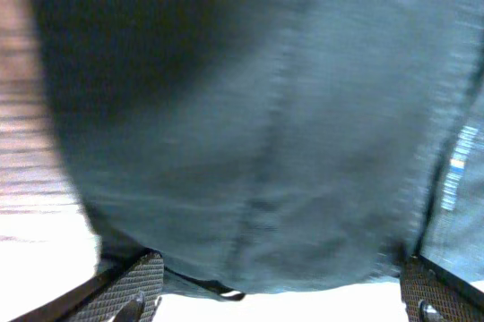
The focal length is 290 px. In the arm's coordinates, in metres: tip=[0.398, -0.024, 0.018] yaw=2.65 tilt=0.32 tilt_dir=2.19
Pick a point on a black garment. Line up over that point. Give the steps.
Black garment: pixel (260, 115)
Spot straight below the gripper: (270, 229)
Gap right in the picture ~ -0.002 m
Gap up in the picture ~ 0.046 m
Picture right, in the arm's axes = (cos(yaw), sin(yaw)) = (cos(2.65), sin(2.65)) = (-0.882, 0.472)
Picture up, in the arm's axes = (-sin(yaw), cos(yaw)) = (-0.472, -0.882)
Move = gap right * picture right + gap up * picture up = -0.002 * (-0.882, 0.472) + 0.046 * (-0.472, -0.882) = (-0.020, -0.042) m
Target = tip + move = (0.398, -0.024) + (-0.020, -0.042) = (0.378, -0.066) m
Distance to move = sqrt((-0.020)**2 + (-0.042)**2) = 0.047 m
Lined up before the move (within 0.02 m)? 0.047 >= 0.02, so no
